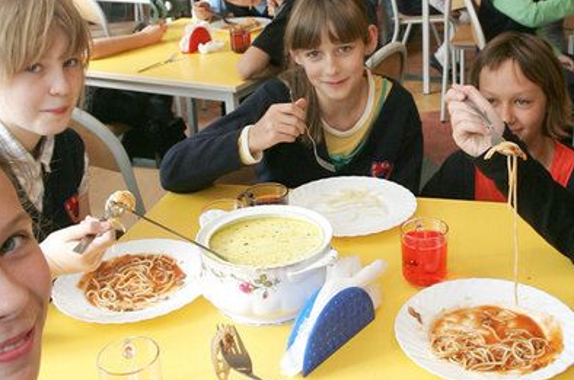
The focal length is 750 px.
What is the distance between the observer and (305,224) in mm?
1393

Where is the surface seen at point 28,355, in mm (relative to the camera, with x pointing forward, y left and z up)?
(905, 299, -192)

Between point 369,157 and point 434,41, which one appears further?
point 434,41

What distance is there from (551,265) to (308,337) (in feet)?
1.87

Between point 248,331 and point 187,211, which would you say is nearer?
point 248,331

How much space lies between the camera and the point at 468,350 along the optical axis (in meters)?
1.20

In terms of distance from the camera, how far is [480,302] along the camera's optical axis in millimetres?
1323

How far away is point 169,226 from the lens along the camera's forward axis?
1.71 m

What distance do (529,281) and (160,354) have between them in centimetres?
68

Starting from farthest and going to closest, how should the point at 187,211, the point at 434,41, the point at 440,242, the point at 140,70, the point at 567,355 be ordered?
the point at 434,41
the point at 140,70
the point at 187,211
the point at 440,242
the point at 567,355

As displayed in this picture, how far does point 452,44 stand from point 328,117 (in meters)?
2.56

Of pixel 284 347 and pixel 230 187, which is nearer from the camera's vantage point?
pixel 284 347

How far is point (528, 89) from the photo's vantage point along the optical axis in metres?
2.08

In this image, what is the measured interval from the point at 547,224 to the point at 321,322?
22.0 inches

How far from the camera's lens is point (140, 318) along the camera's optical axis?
133 centimetres

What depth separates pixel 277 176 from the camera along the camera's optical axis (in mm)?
2128

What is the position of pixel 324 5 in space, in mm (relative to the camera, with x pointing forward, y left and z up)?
(2086, -104, 519)

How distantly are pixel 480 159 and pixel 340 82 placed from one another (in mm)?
663

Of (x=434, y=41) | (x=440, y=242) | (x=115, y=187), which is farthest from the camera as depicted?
(x=434, y=41)

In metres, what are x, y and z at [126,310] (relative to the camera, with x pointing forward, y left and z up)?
(1.37, 0.28, -0.21)

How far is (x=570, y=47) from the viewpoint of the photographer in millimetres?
4674

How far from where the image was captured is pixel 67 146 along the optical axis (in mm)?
2068

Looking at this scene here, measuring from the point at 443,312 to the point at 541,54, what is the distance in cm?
109
